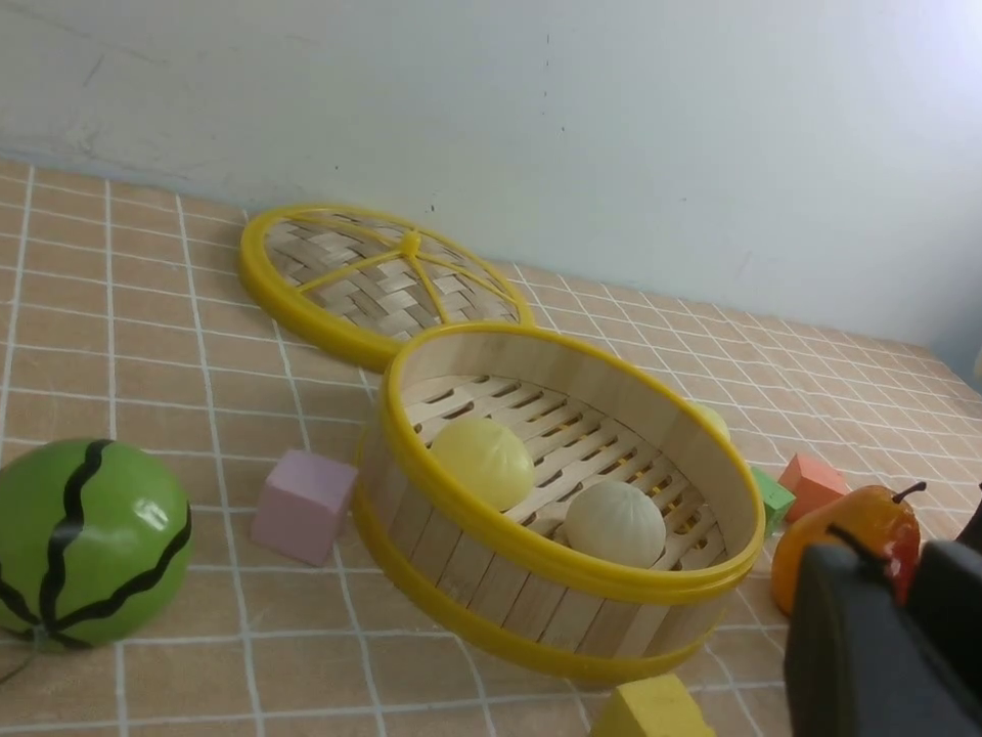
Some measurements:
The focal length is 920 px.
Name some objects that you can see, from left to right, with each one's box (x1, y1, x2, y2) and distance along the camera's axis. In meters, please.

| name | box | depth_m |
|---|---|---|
| woven bamboo steamer lid | [240, 205, 533, 372] | 0.633 |
| purple block | [251, 450, 357, 566] | 0.416 |
| bamboo steamer basket | [353, 323, 764, 683] | 0.414 |
| green block | [751, 467, 796, 538] | 0.592 |
| orange pumpkin toy | [771, 482, 926, 616] | 0.508 |
| red block | [778, 453, 849, 523] | 0.628 |

